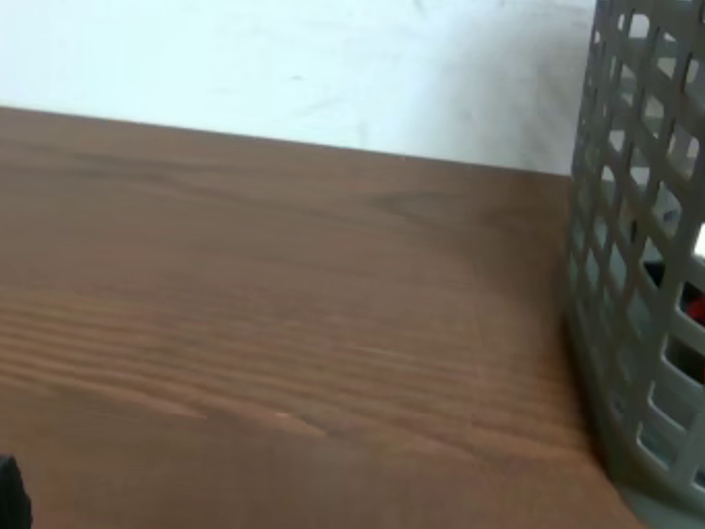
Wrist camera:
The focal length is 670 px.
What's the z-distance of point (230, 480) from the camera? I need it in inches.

about 11.7 inches

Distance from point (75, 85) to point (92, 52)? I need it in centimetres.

about 3.9 centimetres

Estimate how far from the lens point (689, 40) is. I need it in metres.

about 0.222 metres

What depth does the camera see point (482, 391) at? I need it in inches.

about 14.2 inches

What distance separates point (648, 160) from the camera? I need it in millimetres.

about 258 millimetres

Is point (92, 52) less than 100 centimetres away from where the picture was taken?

yes

